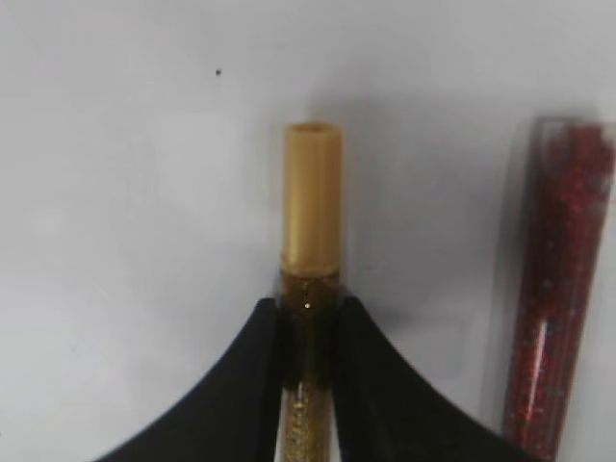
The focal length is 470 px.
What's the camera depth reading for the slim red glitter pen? Roughly 100 mm from the viewpoint.
